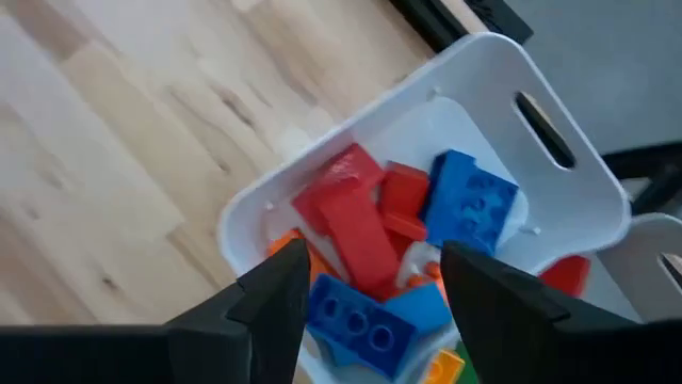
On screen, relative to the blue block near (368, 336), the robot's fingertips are higher.
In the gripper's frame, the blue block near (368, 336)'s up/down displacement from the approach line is 9.1 cm down.
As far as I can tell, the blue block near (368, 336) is 19.9 cm from the camera.
